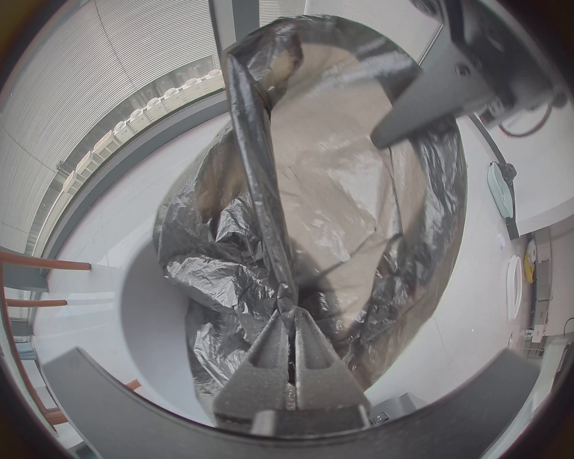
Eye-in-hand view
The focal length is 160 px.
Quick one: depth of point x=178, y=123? 37.2 centimeters.
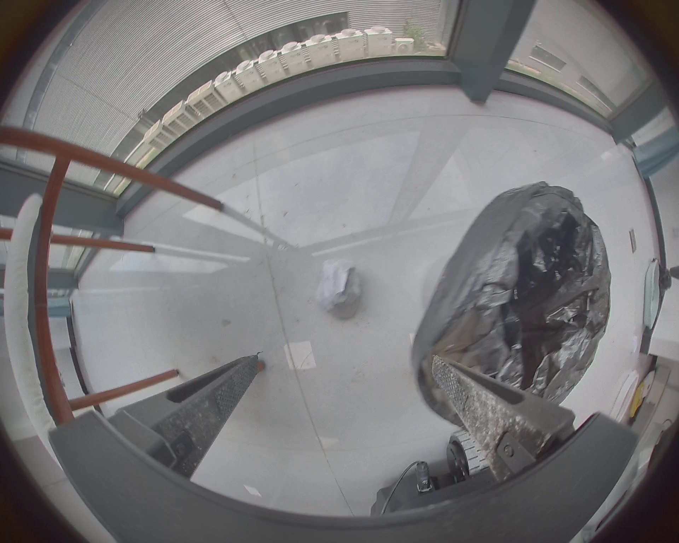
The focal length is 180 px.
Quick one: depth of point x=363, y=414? 35.5 centimeters.
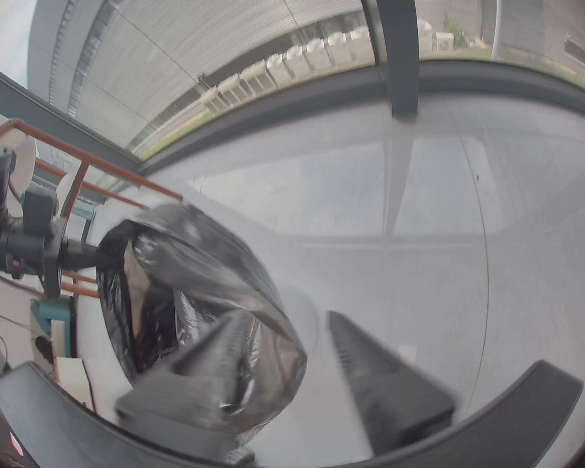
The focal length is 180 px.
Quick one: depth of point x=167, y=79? 41.1 centimeters.
